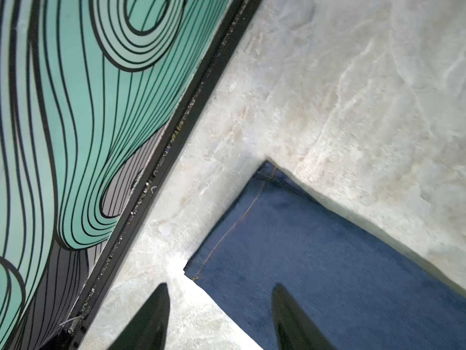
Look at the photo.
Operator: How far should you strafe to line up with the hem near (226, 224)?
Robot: 1.0 cm right.
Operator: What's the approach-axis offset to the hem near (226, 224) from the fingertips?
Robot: Around 12.9 cm.
